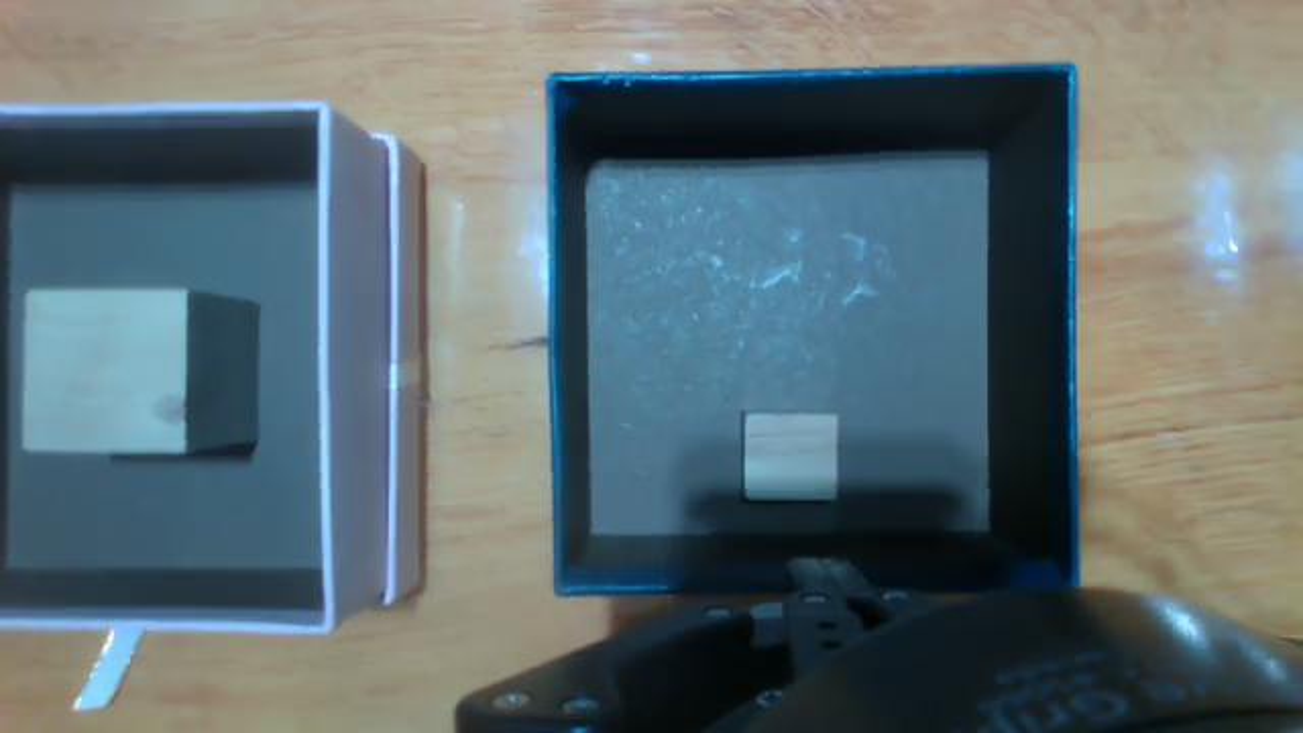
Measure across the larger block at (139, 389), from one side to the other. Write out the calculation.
Actual size: about 5.0 cm
Opposite edges: (138, 455), (141, 288)
Size in the image = sqrt((141 - 138)^2 + (455 - 288)^2) = 167 px
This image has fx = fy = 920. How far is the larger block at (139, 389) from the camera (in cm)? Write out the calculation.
Distance = focal length * actual size / size in the image = 920 * 5.0 / 167 = 27.5 cm
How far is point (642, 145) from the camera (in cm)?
32.3
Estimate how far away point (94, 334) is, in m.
0.28
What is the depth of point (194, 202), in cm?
32.7
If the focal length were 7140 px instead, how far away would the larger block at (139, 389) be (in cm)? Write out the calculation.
Distance = focal length * actual size / size in the image = 7140 * 5.0 / 167 = 213.8 cm
